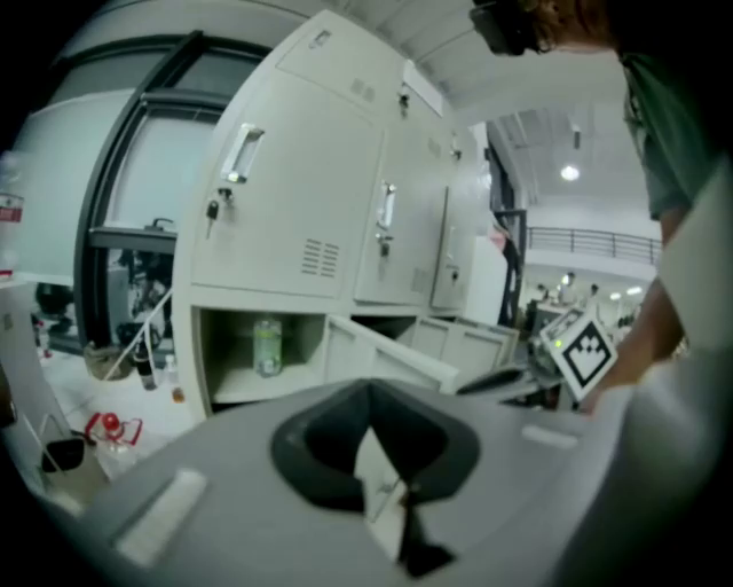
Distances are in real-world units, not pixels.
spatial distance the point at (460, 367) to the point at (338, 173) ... 55.0 centimeters
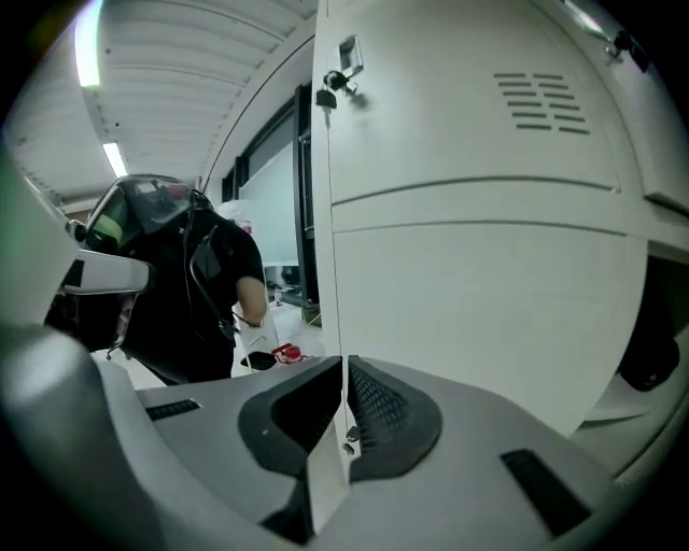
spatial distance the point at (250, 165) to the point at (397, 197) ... 294.0 centimeters
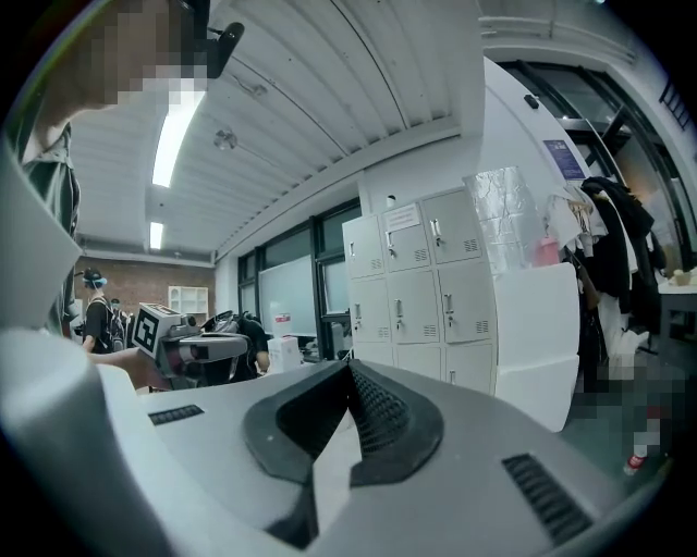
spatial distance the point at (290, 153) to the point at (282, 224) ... 122.6 centimeters
